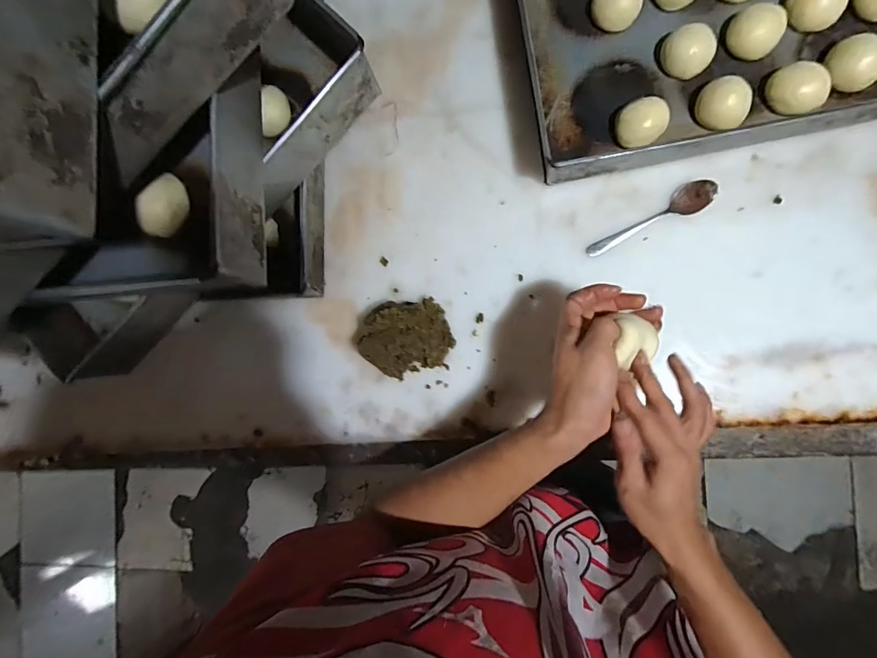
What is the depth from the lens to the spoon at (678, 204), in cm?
44.0
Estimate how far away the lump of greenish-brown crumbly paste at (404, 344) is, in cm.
45.8
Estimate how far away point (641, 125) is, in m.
0.427
